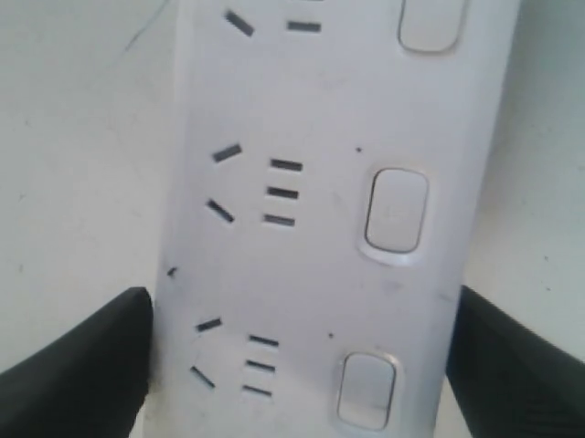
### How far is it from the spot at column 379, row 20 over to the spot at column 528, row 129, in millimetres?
about 85mm

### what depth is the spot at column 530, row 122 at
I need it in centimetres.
about 13.8cm

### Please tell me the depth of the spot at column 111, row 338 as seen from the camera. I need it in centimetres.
about 9.4cm

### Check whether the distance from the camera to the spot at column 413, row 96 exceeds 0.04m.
yes

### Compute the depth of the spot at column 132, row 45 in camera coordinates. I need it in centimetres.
about 15.8cm

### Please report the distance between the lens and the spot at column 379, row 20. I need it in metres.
about 0.077m

